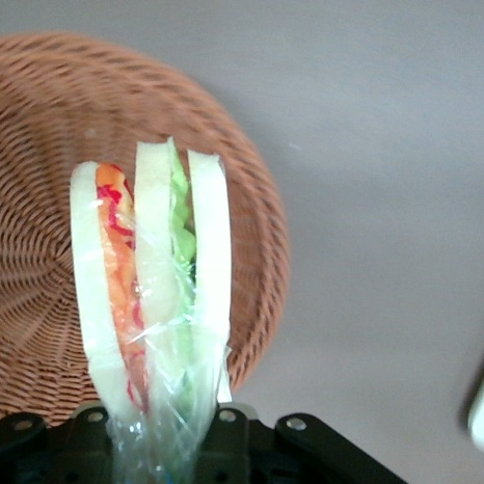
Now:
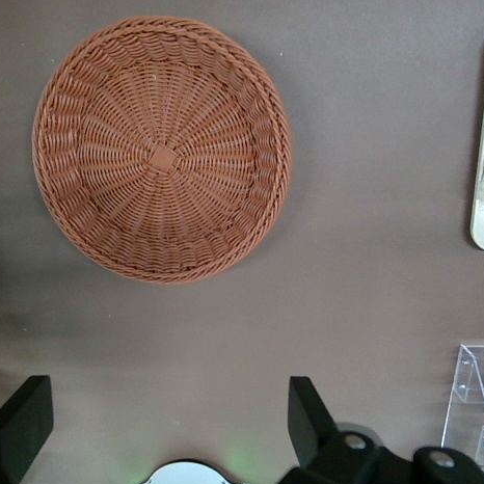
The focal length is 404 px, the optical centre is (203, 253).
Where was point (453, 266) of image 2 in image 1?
[435, 448]
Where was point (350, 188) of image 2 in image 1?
[340, 341]
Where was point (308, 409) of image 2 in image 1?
on the gripper
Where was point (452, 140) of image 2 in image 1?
[480, 309]
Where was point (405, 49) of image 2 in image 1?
[461, 184]
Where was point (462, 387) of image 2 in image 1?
out of view
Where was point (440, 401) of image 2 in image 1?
out of view
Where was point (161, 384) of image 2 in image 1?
out of view
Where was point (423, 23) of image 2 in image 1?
out of view
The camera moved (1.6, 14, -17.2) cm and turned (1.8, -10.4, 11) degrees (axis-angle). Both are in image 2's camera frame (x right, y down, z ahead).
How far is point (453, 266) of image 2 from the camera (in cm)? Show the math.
Match in image 1: (435, 448)
Lens distortion: small
Without the rotation = (435, 448) rotated by (-1.8, 10.4, -11) degrees = (592, 430)
Parallax in y = 430 - 266 = 164 px
Pixels from centre = 430 - 253 = 177 px
Depth = (focal length * move down - pixels from centre * move ahead) / parallax = (404 * 14 - 177 * (-17.2)) / 164 = (5656 - (-3044.4)) / 164 = 8700.4 / 164 = 53.1 cm
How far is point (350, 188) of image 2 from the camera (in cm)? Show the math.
Match in image 1: (340, 341)
Lens distortion: small
Without the rotation = (340, 341) rotated by (-1.8, 10.4, -11) degrees = (447, 325)
Parallax in y = 325 - 188 = 137 px
Pixels from centre = 325 - 253 = 72 px
Depth = (focal length * move down - pixels from centre * move ahead) / parallax = (404 * 14 - 72 * (-17.2)) / 137 = (5656 - (-1238.4)) / 137 = 6894.4 / 137 = 50.3 cm
